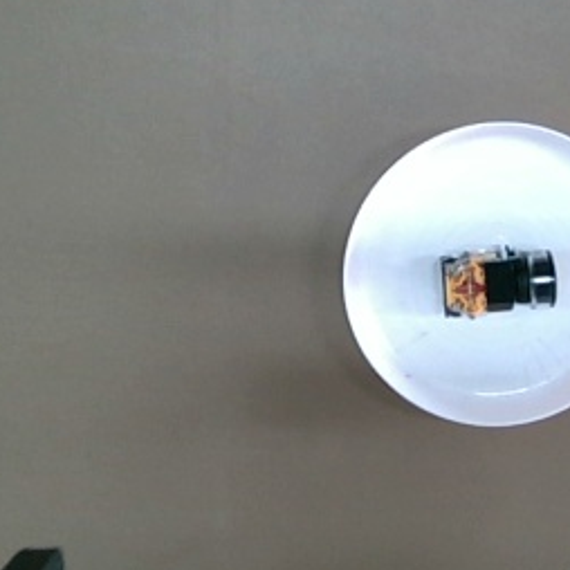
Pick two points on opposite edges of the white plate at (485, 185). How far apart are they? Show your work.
Physical size ≈ 18.2 cm
Edges: (498, 124), (498, 425)
Size in the image = 425 - 124 = 301 px
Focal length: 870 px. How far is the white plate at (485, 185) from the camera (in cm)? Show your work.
Distance from the camera = focal length × physical size / size in the image = 870 × 18.2 / 301 = 52.6 cm
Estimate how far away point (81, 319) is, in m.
0.53
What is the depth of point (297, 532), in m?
0.56
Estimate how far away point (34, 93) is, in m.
0.51
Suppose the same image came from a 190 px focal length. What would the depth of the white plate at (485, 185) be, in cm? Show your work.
Distance from the camera = focal length × physical size / size in the image = 190 × 18.2 / 301 = 11.5 cm
